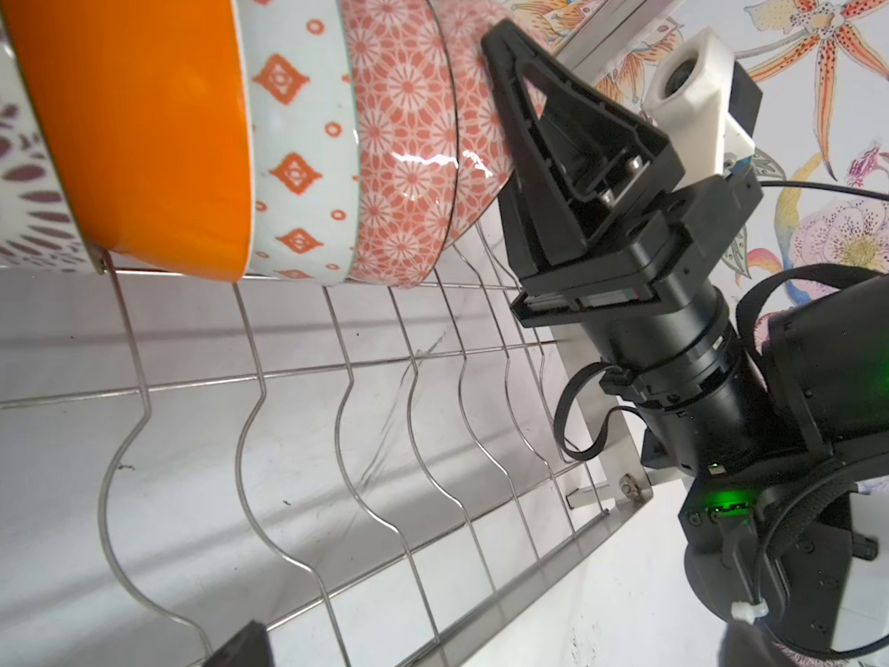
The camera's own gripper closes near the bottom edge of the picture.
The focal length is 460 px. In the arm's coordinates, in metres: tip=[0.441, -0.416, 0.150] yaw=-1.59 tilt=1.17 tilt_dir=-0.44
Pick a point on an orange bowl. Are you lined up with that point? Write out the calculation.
Orange bowl: pixel (131, 70)
Going straight down, the gripper lands at: (250, 665)
Offset right in the picture: about -0.094 m
Offset up in the picture: about 0.107 m
Picture right, in the arm's axes = (cos(yaw), sin(yaw)) = (cos(-1.59), sin(-1.59)) = (-0.019, -1.000)
Picture up, in the arm's axes = (-sin(yaw), cos(yaw)) = (1.000, -0.019)
Move = offset right * picture right + offset up * picture up = -0.094 * (-0.019, -1.000) + 0.107 * (1.000, -0.019) = (0.109, 0.092) m
New position = tip + move = (0.441, -0.416) + (0.109, 0.092) = (0.550, -0.324) m
Length of the move = sqrt(0.109^2 + 0.092^2) = 0.143 m
Lined up (within 0.02 m)? 0.143 >= 0.02, so no
